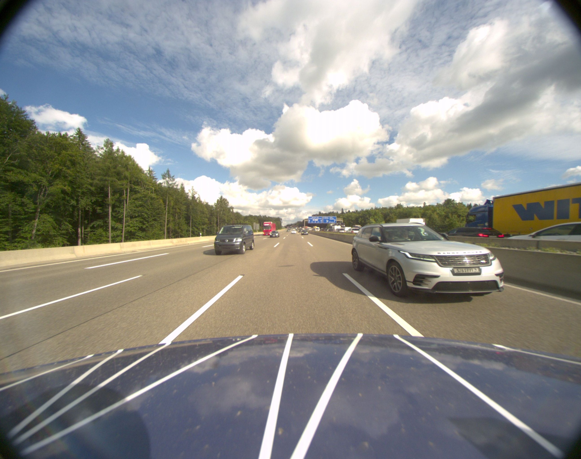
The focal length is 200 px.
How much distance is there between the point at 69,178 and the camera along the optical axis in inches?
1333

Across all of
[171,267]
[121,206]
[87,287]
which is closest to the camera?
[87,287]

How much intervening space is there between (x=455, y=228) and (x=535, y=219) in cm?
3662

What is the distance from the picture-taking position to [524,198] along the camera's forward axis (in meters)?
14.4

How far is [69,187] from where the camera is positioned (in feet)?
105

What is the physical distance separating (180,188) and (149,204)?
53.9ft

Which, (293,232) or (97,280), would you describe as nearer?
(97,280)

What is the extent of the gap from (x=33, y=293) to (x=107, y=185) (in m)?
53.5

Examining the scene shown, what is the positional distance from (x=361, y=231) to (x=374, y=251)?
6.21 ft

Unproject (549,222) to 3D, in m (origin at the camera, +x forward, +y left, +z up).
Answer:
(12.92, -16.36, 0.57)

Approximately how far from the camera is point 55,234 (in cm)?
3705

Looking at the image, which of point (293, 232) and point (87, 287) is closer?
point (87, 287)

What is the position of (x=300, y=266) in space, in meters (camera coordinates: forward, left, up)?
(9.01, -0.40, -1.55)

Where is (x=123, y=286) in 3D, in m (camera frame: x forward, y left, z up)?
(6.41, 5.29, -1.73)

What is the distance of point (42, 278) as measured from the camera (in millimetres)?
8095

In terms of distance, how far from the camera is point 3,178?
31.4 m

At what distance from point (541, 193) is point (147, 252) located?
29.5 m

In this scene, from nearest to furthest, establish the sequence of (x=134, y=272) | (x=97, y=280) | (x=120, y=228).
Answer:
1. (x=97, y=280)
2. (x=134, y=272)
3. (x=120, y=228)

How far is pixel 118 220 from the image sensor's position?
5397 cm

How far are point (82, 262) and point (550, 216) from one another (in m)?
29.2

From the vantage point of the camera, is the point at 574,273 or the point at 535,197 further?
the point at 535,197

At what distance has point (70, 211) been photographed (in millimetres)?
38409

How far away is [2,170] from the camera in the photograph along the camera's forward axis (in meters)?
28.0
